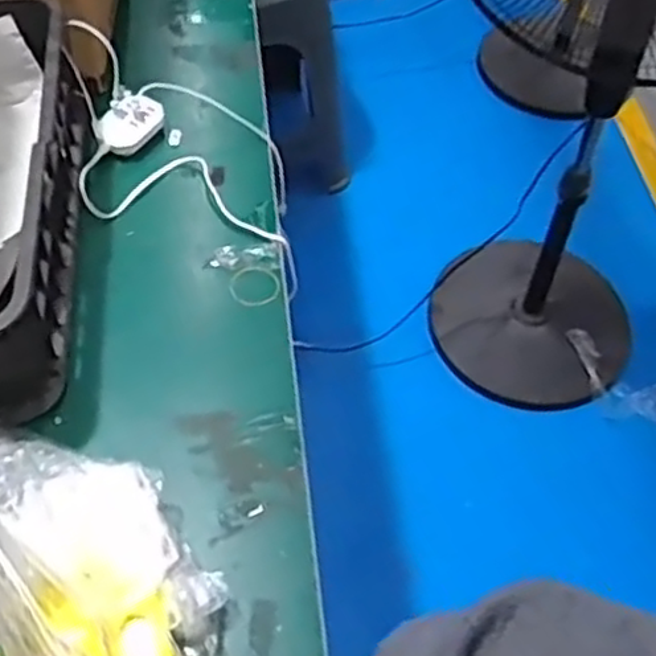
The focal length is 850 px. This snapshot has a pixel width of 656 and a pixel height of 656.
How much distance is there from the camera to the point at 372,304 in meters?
1.595

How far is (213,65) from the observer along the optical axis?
0.966 meters

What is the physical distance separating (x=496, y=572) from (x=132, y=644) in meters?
0.944

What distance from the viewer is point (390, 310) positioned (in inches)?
63.93

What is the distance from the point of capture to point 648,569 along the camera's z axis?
1415mm

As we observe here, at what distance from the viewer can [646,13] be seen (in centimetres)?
99.4

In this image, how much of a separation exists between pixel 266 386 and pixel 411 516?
79.9cm

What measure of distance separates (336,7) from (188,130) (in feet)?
4.488

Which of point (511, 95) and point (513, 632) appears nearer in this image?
point (513, 632)

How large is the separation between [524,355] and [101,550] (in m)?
1.129

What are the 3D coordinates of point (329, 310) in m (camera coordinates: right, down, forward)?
(0.000, -0.035, 1.537)

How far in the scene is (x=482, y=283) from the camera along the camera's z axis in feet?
5.211

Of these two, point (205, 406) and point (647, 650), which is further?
point (205, 406)

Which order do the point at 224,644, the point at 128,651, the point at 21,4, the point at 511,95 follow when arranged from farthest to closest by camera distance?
1. the point at 511,95
2. the point at 21,4
3. the point at 224,644
4. the point at 128,651

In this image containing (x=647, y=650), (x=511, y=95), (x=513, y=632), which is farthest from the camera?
(x=511, y=95)

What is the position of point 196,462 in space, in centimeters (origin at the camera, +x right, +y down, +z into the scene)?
(-10.8, 10.7, 68.9)

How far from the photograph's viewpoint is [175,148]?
859mm

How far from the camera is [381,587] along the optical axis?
4.715ft

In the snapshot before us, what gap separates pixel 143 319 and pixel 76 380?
83 millimetres

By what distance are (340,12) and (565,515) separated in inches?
51.44

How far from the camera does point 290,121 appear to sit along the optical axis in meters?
1.592

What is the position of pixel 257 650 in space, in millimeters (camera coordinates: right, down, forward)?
(-52, 226, 621)

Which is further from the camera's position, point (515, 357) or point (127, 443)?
point (515, 357)
